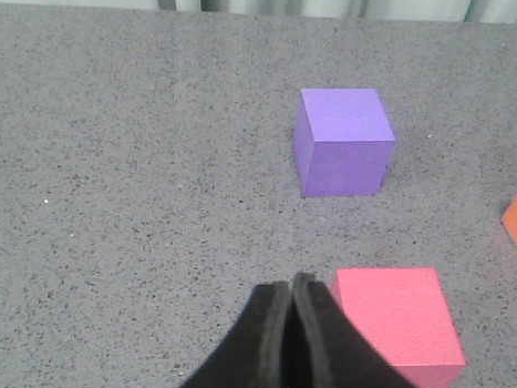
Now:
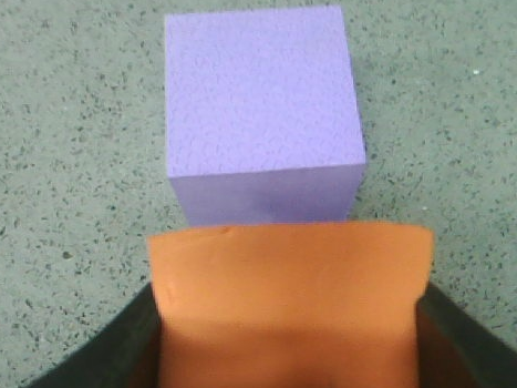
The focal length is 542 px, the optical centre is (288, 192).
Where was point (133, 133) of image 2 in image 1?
[264, 153]
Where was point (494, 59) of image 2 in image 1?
[438, 130]
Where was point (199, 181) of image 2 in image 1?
[326, 144]
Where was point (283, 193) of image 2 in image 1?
[357, 158]
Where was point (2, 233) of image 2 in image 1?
[207, 191]
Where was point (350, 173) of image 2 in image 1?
[388, 145]
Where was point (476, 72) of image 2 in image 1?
[430, 135]
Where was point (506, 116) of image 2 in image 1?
[447, 153]
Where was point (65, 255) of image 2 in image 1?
[240, 201]
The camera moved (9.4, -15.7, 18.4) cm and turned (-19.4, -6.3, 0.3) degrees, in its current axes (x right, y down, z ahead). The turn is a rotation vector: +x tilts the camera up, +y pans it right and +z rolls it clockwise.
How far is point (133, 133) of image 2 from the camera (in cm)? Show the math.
In image 1: (264, 153)
Lens distortion: small
With the camera's turn undone = (264, 153) rotated by (19.4, 6.3, -0.3) degrees = (324, -44)
Parallax in x = 324 - 133 = 191 px
Pixels from centre = 324 - 288 = 36 px
Depth = (focal length · move right - pixels from centre · move ahead) / parallax = (542 · 9.4 - 36 · 18.4) / 191 = (5094.8 - 662.4) / 191 = 4432.4 / 191 = 23.2 cm
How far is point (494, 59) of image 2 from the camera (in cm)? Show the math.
In image 1: (438, 130)
Lens distortion: small
With the camera's turn undone = (438, 130) rotated by (19.4, 6.3, -0.3) degrees = (524, -80)
Parallax in y = -80 - 59 = -139 px
Pixels from centre = -80 - 192 = -272 px
Depth = (focal length · move down - pixels from centre · move ahead) / parallax = (542 · (-15.7) - (-272) · 18.4) / (-139) = (-8509.4 - (-5004.8)) / (-139) = -3504.6 / (-139) = 25.2 cm
